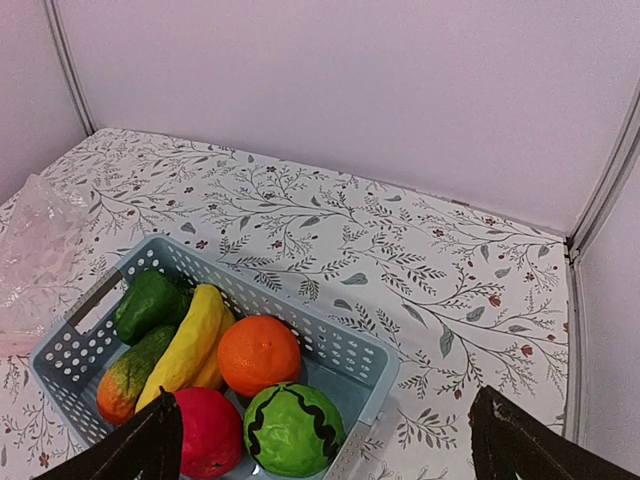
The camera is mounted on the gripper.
In normalised coordinates running from -1 at the left edge to +1 at the right edge, is the red-pink fruit near <212, 444>'s horizontal coordinate positive or negative? Negative
If the gripper moves right in the camera's view, relative to the green pepper near <152, 304> is it heading away from it or toward it? Away from it
In top-left-origin pixel coordinates, is the y of the green pepper near <152, 304> minus the y of the red-pink fruit near <212, 444> negative or positive? Negative
